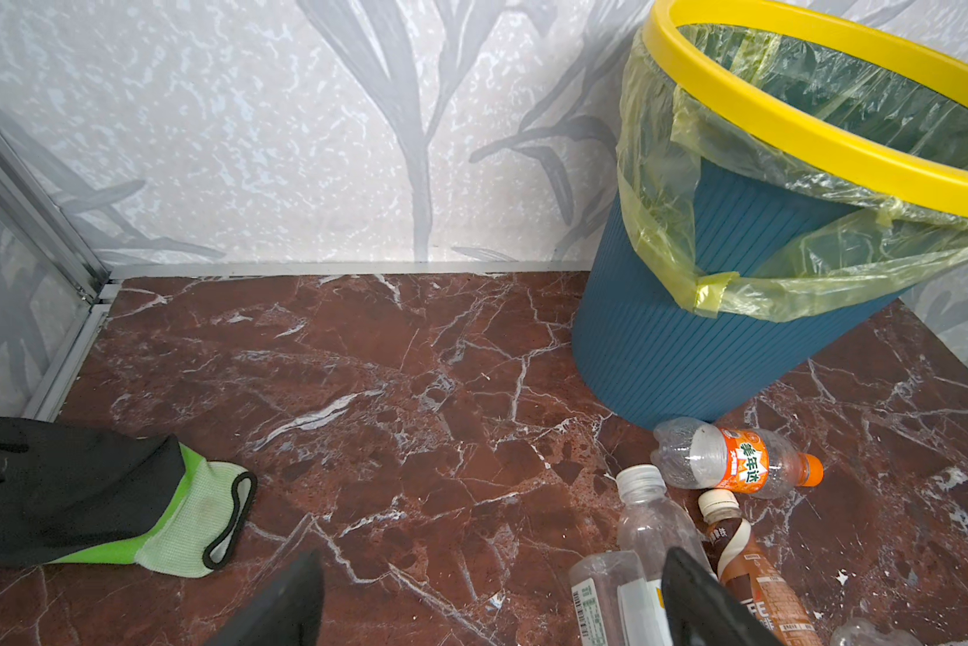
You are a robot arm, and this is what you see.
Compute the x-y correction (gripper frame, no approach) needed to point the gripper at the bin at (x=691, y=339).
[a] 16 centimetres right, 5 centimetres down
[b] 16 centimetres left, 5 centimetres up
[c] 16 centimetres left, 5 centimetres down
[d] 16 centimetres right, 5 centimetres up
a
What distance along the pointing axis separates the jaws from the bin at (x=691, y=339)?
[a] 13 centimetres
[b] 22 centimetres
b
